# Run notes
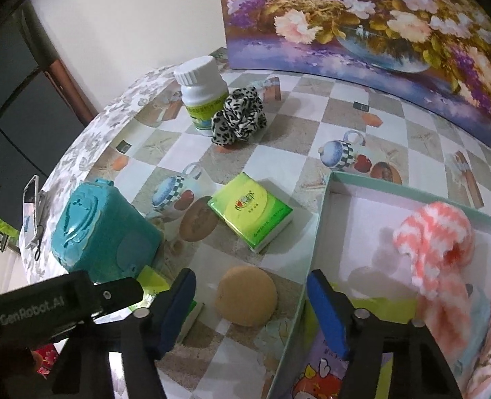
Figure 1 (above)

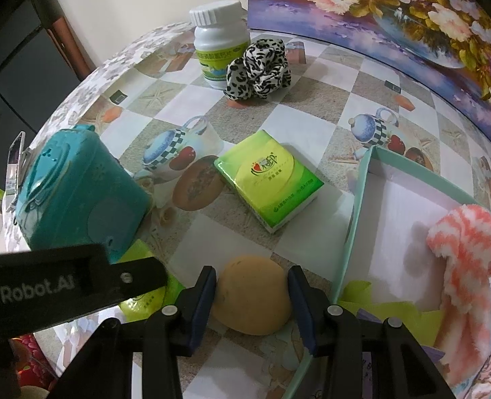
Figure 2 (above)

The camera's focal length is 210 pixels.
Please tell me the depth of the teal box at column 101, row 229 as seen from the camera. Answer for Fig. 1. 0.123 meters from the camera.
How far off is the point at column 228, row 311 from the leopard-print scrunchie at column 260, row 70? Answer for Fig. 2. The distance is about 0.192 meters.
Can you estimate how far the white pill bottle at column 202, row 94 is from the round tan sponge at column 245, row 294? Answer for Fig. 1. The distance is about 0.212 meters.
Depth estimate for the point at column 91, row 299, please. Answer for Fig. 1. Roughly 0.064 meters.
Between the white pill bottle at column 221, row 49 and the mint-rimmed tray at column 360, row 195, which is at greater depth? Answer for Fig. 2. The white pill bottle, I'd say.
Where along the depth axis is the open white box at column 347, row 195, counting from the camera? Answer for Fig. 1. Approximately 0.182 meters.
